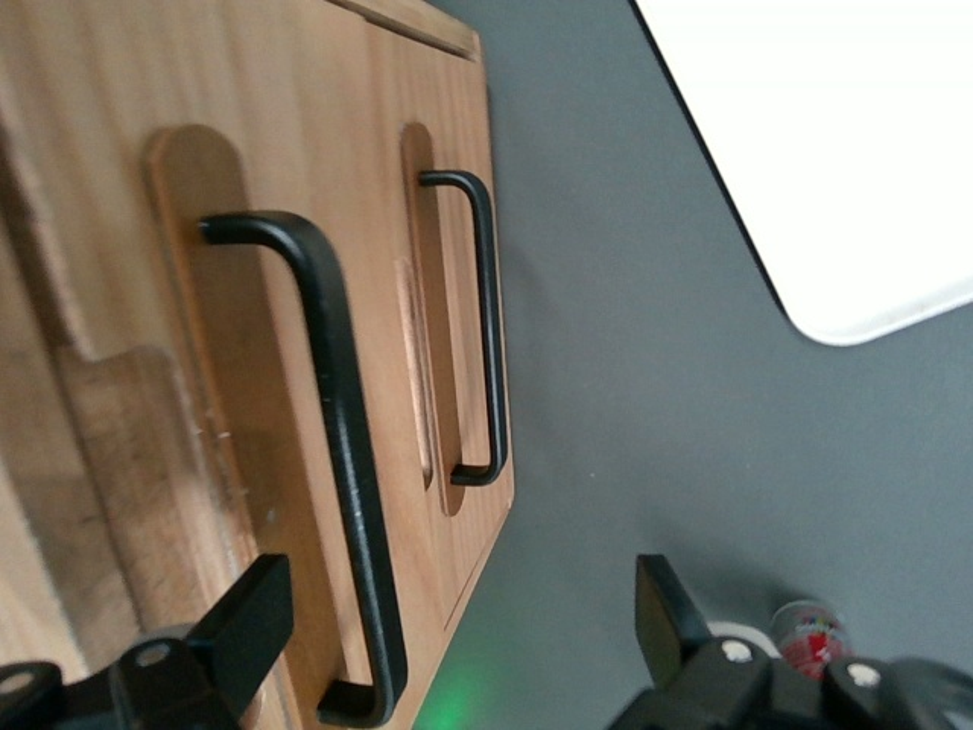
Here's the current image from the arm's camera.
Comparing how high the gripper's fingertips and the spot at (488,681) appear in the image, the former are higher.
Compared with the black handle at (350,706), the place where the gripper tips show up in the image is higher.
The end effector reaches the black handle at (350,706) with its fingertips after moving 0.038 m left, 0.064 m down and 0.030 m forward.
